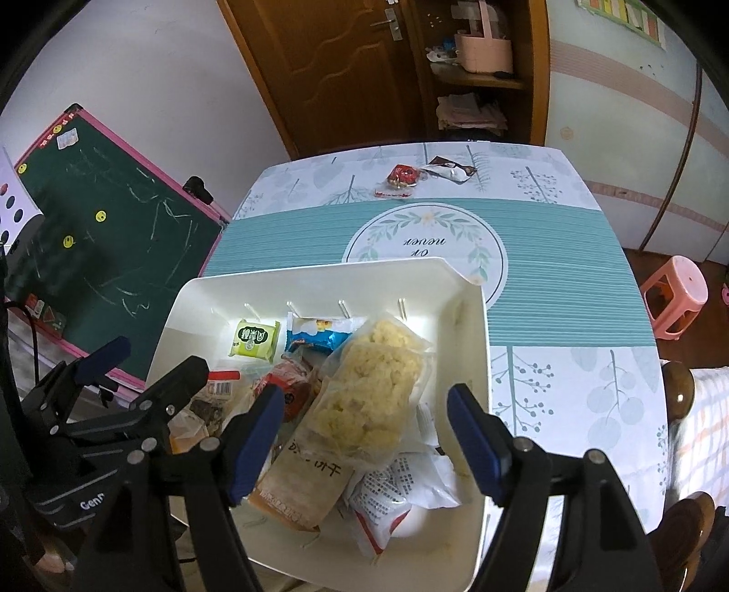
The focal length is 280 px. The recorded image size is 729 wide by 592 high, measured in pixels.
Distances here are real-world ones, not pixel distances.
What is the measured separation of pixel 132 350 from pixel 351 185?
1.856ft

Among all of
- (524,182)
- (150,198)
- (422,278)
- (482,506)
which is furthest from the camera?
(150,198)

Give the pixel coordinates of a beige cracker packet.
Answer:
(302, 482)

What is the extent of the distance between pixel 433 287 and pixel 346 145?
1.552 m

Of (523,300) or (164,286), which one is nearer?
(523,300)

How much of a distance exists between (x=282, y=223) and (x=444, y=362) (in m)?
0.326

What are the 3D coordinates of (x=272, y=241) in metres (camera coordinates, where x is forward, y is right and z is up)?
(0.401, -0.142, 0.111)

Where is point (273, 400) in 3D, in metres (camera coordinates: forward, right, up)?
(0.101, -0.036, -0.034)

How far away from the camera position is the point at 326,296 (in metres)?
0.263

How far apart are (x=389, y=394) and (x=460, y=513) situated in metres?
0.111

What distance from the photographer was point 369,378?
187 millimetres

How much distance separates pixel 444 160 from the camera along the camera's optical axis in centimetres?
39.4

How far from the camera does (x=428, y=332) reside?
0.866 ft

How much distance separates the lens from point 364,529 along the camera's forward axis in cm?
16.1

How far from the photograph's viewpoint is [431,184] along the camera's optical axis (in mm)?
384

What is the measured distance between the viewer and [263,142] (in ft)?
4.034

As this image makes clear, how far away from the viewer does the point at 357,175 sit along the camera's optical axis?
1.442 ft

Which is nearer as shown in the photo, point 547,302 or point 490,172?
point 547,302
